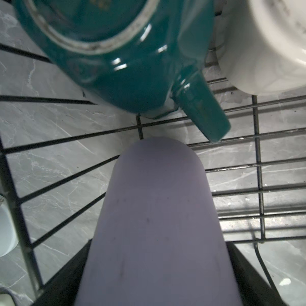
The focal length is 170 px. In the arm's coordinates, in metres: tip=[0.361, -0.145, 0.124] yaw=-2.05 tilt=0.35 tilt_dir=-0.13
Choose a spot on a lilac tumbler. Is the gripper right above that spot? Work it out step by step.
Lilac tumbler: at (159, 217)
Going straight down, the gripper lands at: (171, 188)
Gap right in the image ≈ 0.002 m
Gap up in the image ≈ 0.029 m (as if seen from straight overhead; perspective puts the point's pixel below the landing spot)
Image right, in the arm's axes = (cos(yaw), sin(yaw)) = (cos(-2.05), sin(-2.05)) = (-0.461, -0.887)
Image up, in the arm's axes = (-sin(yaw), cos(yaw)) = (0.887, -0.461)
Move = gap right * image right + gap up * image up = 0.002 * (-0.461, -0.887) + 0.029 * (0.887, -0.461) = (0.025, -0.015) m
Target = tip + move = (0.361, -0.145) + (0.025, -0.015) = (0.386, -0.160) m
Length of the move = sqrt(0.025^2 + (-0.015)^2) = 0.029 m
Lined up (within 0.02 m)? 0.029 >= 0.02, so no
